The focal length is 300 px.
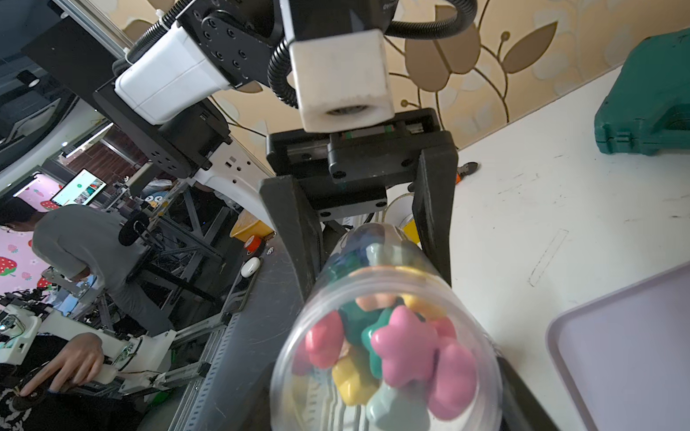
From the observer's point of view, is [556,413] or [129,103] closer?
[556,413]

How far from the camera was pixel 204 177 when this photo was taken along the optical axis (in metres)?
0.43

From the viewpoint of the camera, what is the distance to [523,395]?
0.06m

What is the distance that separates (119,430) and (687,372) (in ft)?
4.17

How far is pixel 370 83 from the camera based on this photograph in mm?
87

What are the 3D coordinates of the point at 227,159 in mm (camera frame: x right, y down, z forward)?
(-168, -77, 452)

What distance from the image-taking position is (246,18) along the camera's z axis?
22.1cm

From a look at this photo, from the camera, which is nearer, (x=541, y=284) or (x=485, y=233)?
(x=541, y=284)

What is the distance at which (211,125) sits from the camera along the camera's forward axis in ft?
1.44

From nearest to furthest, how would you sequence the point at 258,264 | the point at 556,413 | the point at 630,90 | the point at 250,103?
the point at 556,413, the point at 630,90, the point at 250,103, the point at 258,264

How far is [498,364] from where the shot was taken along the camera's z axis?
0.07 metres

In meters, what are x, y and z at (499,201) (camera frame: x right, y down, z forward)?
(0.265, -0.022, 0.480)

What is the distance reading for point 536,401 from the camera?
62mm

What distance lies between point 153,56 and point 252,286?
0.72 m

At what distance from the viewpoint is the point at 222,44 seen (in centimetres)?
24.4

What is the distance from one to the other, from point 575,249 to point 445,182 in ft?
1.06

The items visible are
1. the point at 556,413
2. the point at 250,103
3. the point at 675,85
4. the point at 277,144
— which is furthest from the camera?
the point at 250,103

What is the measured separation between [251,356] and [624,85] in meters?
0.83

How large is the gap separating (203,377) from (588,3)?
3.694 feet

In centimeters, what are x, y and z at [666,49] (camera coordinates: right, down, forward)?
(44.3, -21.3, 35.9)

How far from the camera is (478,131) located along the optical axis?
0.67 m

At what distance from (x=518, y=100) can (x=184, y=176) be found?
0.65 meters

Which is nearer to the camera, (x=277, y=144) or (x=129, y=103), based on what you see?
(x=277, y=144)
